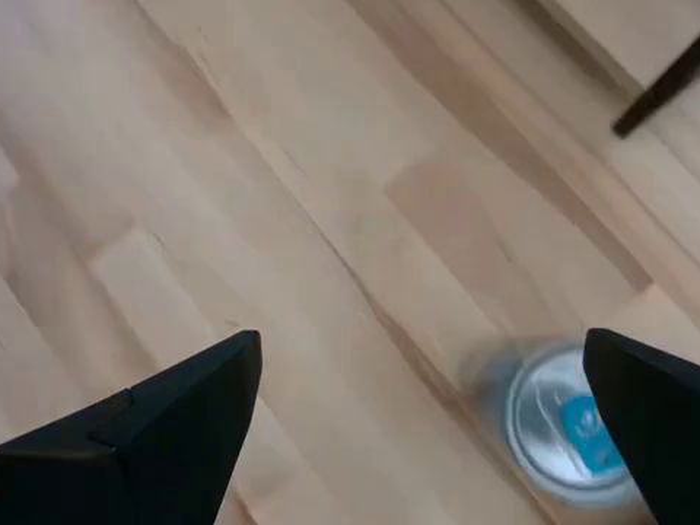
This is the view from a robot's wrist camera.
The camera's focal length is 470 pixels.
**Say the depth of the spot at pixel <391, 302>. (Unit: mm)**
293 mm.

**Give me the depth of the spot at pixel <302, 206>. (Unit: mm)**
311 mm.

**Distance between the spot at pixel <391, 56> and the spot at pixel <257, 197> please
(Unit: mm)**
132 mm.

